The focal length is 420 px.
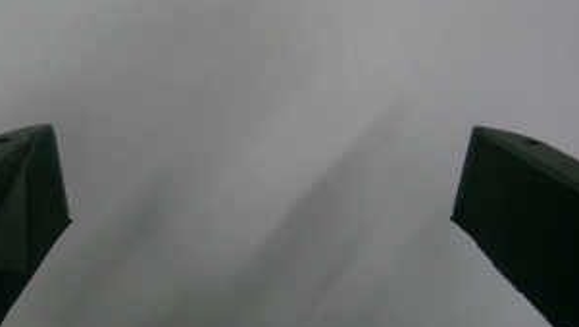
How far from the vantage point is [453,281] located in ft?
0.42

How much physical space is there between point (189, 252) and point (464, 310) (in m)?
0.08

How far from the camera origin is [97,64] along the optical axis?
0.12 m

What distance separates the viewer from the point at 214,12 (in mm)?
128

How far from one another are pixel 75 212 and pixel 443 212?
108 millimetres

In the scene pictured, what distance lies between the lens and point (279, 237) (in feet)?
0.40

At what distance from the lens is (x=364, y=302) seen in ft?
0.40

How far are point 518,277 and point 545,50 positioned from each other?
0.10m

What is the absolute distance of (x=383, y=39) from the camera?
0.14 metres

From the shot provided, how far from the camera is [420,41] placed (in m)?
0.14

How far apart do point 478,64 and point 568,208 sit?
81mm

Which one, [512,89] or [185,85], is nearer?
[185,85]

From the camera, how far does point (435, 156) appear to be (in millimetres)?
134

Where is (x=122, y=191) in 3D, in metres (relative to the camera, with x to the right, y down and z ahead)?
(-0.048, 0.008, 0.114)

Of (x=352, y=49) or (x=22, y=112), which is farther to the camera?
(x=352, y=49)

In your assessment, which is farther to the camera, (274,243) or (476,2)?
(476,2)

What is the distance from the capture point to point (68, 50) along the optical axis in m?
0.12

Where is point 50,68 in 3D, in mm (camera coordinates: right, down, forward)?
(-70, -28, 116)

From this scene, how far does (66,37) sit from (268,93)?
6.3 centimetres

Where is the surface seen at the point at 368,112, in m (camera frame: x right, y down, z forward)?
(0.024, -0.016, 0.132)

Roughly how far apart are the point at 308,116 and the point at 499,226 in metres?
0.06
